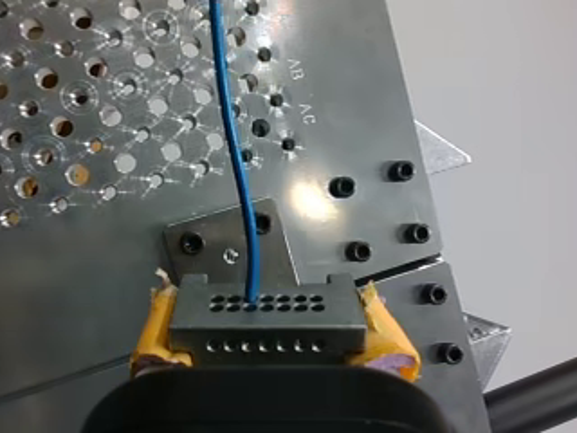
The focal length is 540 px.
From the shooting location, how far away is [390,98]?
25.5cm

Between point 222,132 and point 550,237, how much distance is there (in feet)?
0.648

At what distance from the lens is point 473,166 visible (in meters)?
0.296

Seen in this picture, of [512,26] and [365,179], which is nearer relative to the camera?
[365,179]

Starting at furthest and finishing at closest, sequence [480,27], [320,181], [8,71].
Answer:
[480,27] > [320,181] > [8,71]

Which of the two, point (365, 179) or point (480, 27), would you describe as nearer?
point (365, 179)

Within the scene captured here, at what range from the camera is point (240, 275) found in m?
0.233

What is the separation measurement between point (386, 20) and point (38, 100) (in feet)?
0.512

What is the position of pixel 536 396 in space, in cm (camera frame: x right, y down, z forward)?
(14.1, 10.2, 31.6)

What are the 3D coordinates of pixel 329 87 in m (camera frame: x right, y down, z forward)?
(0.018, -0.058, 0.247)

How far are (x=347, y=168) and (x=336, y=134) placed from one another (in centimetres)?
1.6

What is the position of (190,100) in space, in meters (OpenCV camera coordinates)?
(-0.042, -0.050, 0.231)

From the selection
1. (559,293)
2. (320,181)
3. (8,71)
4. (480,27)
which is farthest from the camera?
(559,293)

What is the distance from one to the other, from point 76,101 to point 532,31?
23.8 cm

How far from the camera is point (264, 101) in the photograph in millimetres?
240

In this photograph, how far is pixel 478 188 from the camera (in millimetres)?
298

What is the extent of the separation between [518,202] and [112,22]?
226 mm

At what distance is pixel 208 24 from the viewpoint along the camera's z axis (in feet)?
0.762

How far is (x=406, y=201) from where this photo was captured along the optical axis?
258 millimetres

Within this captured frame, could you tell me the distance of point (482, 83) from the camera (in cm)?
29.4

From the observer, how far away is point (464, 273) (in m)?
0.301

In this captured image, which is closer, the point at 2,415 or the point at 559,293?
the point at 2,415

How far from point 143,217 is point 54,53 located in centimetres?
7.5
